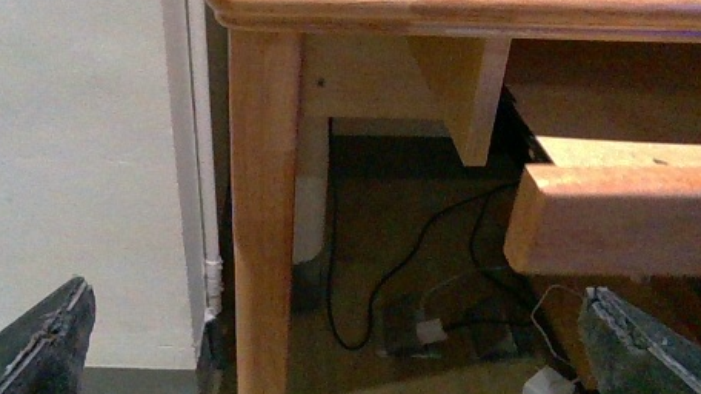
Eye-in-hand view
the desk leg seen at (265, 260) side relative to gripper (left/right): Left.
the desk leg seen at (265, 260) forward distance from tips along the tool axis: 10 inches.
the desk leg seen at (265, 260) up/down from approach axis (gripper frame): Down by 7 inches.
